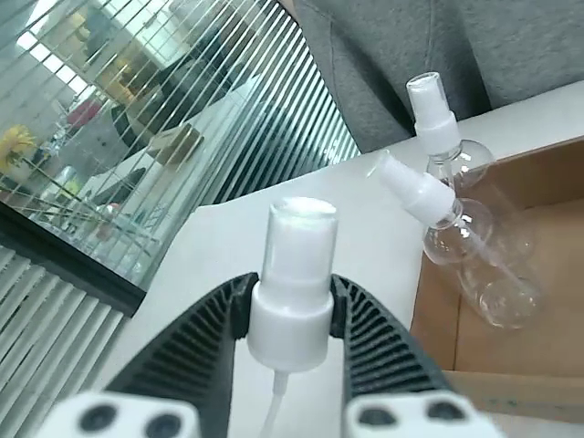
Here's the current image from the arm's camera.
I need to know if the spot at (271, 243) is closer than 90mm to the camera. no
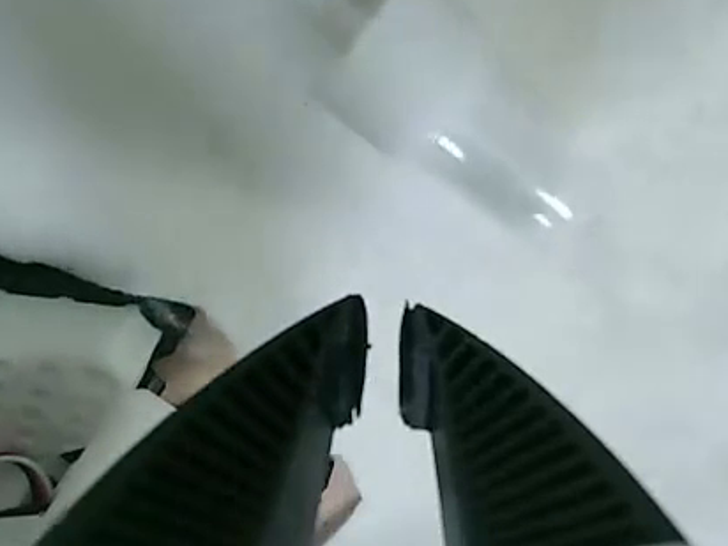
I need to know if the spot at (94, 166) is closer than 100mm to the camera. no
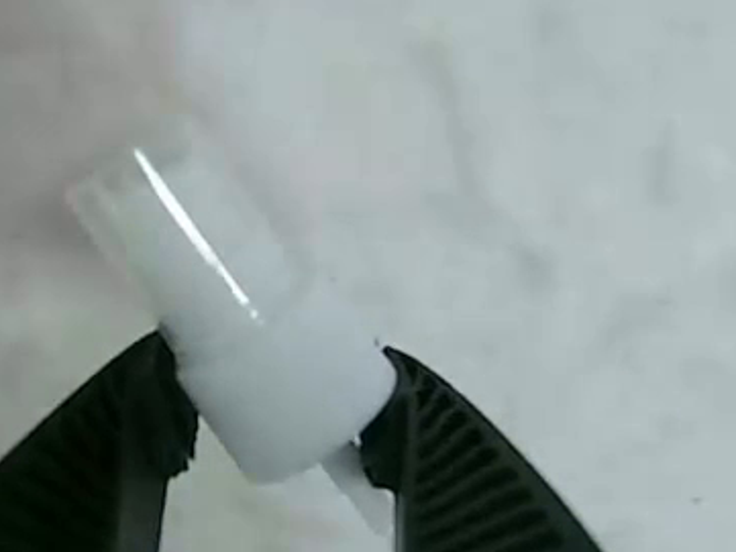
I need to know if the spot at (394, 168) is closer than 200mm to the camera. yes
